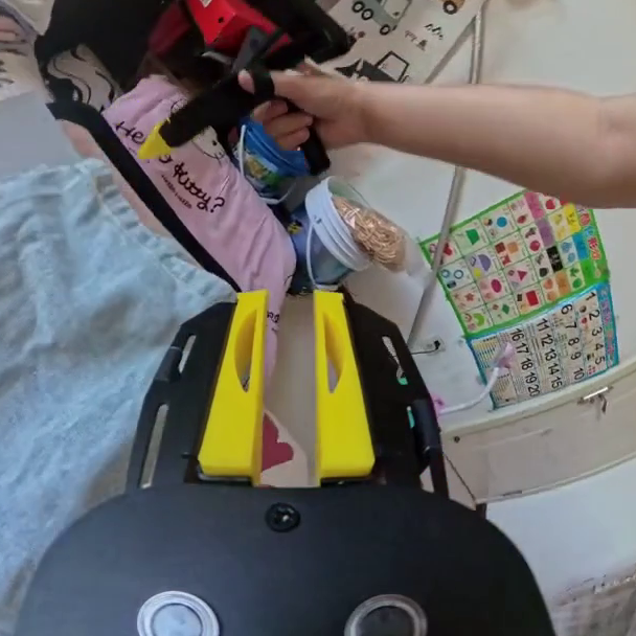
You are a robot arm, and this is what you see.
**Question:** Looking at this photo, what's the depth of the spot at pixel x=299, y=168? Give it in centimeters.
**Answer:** I'd say 97.1 centimeters.

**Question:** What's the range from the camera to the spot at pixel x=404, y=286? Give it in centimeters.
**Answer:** Estimated at 135.1 centimeters.

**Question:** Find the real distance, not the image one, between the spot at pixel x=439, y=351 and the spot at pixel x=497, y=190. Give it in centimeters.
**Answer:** My estimate is 84.4 centimeters.

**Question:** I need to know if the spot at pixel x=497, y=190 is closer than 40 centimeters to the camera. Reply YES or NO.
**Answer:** NO

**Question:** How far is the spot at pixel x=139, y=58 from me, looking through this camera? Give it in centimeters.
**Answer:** Approximately 65.7 centimeters.

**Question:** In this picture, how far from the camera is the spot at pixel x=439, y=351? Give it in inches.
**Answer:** Close to 58.7 inches.

